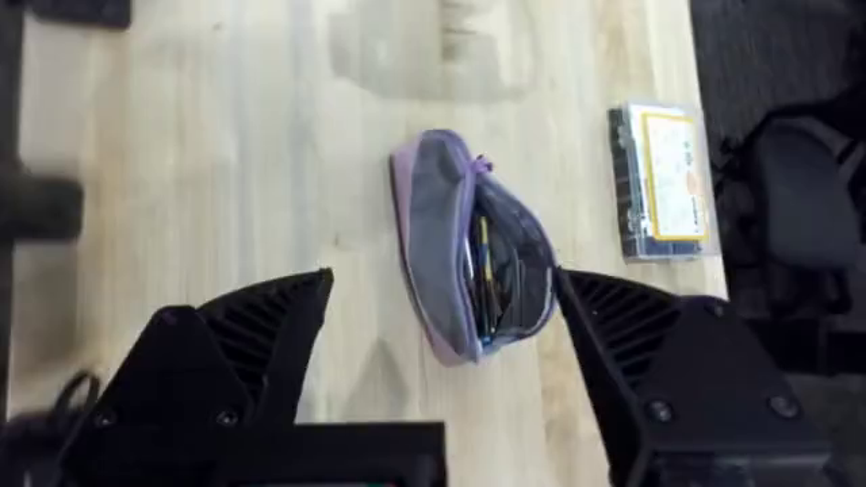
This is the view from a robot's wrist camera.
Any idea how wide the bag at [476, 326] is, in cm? The bag at [476, 326] has a width of 13.0 cm.
